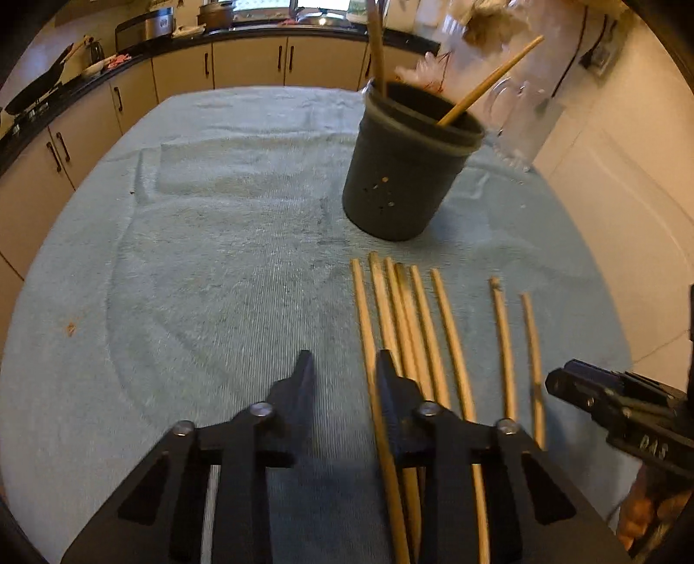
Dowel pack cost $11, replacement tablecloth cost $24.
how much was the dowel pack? $11
What's the as-the-crow-flies distance from the dark holder at <407, 173> to pixel <311, 342>? 11.3 centimeters.
Pixel <403, 391> or the dark holder at <407, 173>, farther from camera? The dark holder at <407, 173>.
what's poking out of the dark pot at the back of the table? thin wooden sticks
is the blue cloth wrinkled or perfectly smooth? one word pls wrinkled
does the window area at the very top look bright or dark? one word bright
